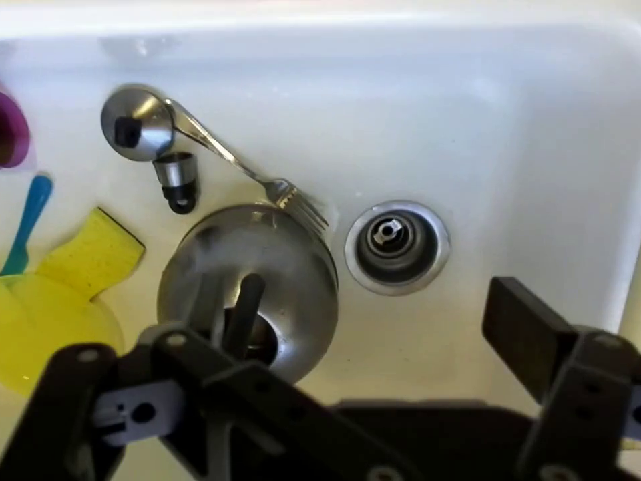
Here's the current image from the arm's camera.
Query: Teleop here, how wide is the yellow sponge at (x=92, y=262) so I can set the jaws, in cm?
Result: Around 6.7cm.
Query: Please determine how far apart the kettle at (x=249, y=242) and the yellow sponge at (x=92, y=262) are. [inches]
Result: Around 7.9in.
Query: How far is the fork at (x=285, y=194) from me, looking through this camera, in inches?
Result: Around 20.1in.
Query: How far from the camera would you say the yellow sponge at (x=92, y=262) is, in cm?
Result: Around 54.6cm.
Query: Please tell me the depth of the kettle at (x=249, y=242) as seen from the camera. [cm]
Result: Around 45.2cm.
